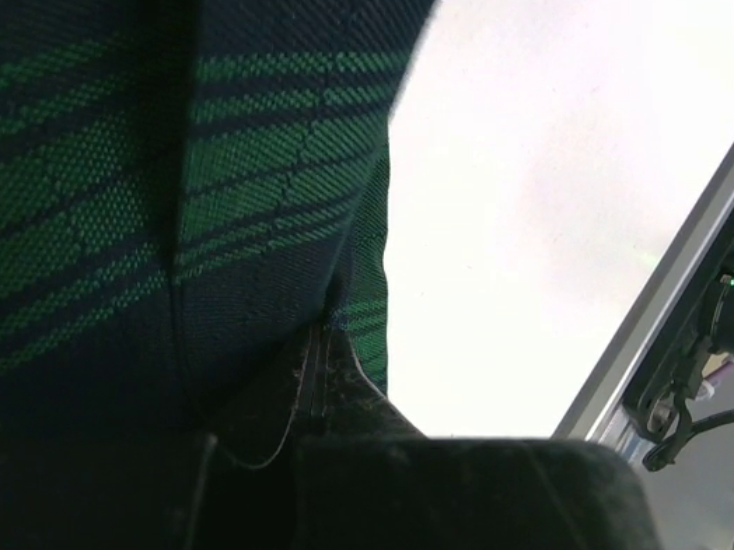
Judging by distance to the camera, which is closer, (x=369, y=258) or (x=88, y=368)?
(x=88, y=368)

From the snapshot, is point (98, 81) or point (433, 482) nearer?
point (433, 482)

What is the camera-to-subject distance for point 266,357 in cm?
12.6

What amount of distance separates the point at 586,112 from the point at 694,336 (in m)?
0.21

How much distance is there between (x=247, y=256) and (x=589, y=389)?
238 mm

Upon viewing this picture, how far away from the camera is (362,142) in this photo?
0.12m

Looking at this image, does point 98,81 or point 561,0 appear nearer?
point 98,81

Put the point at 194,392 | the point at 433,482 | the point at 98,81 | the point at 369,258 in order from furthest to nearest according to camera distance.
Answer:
1. the point at 369,258
2. the point at 194,392
3. the point at 98,81
4. the point at 433,482

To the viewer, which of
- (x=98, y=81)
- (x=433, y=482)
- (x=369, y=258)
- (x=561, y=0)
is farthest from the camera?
(x=561, y=0)

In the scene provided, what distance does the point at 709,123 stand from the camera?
295 mm

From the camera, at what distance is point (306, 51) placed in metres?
0.10

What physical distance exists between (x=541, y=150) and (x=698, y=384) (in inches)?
9.85

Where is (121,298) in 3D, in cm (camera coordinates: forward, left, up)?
(9.9, 4.5, -0.4)

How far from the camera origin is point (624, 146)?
0.24 metres

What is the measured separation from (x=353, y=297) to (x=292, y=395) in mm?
56

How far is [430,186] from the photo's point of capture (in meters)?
0.17

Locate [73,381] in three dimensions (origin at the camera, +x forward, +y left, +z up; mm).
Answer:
(99, 55, -20)

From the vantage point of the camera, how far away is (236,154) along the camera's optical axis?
102 mm

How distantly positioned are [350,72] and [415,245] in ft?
0.24

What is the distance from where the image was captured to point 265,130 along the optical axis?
104 mm

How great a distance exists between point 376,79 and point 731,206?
324 millimetres

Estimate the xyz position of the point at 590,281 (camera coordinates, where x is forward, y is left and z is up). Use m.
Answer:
(0.259, -0.104, -0.003)

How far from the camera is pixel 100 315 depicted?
9.7 cm
